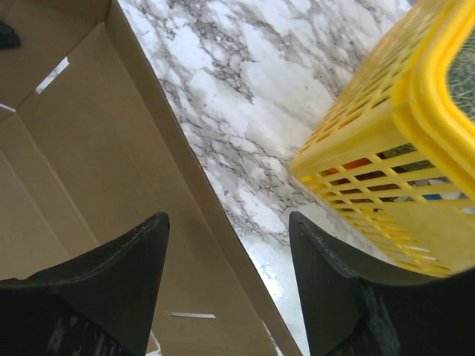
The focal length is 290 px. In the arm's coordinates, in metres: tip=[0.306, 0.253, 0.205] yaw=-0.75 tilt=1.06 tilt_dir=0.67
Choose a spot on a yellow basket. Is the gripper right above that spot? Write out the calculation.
Yellow basket: pixel (388, 157)
Going straight down, the gripper lands at: (189, 223)
Gap right in the picture ≈ 0.114 m
Gap up in the picture ≈ 0.041 m
Picture right, in the arm's axes = (cos(yaw), sin(yaw)) = (cos(-0.75), sin(-0.75)) = (0.732, -0.682)
Picture up, in the arm's axes = (-sin(yaw), cos(yaw)) = (0.682, 0.732)
Move = gap right · picture right + gap up · picture up = 0.114 · (0.732, -0.682) + 0.041 · (0.682, 0.732) = (0.111, -0.048) m
New position = tip + move = (0.306, 0.253) + (0.111, -0.048) = (0.417, 0.205) m
Distance to move = √(0.111² + (-0.048)²) = 0.121 m
Lined up (within 0.02 m)? 0.121 ≥ 0.02, so no
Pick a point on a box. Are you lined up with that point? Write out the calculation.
Box: pixel (96, 155)
Going straight down, the gripper lands at: (189, 223)
Gap right in the picture ≈ -0.074 m
Gap up in the picture ≈ 0.042 m
Picture right, in the arm's axes = (cos(yaw), sin(yaw)) = (cos(-0.75), sin(-0.75)) = (0.732, -0.682)
Picture up, in the arm's axes = (-sin(yaw), cos(yaw)) = (0.682, 0.732)
Move = gap right · picture right + gap up · picture up = -0.074 · (0.732, -0.682) + 0.042 · (0.682, 0.732) = (-0.026, 0.081) m
New position = tip + move = (0.306, 0.253) + (-0.026, 0.081) = (0.280, 0.334) m
Distance to move = √((-0.026)² + 0.081²) = 0.085 m
Lined up (within 0.02 m)? 0.085 ≥ 0.02, so no
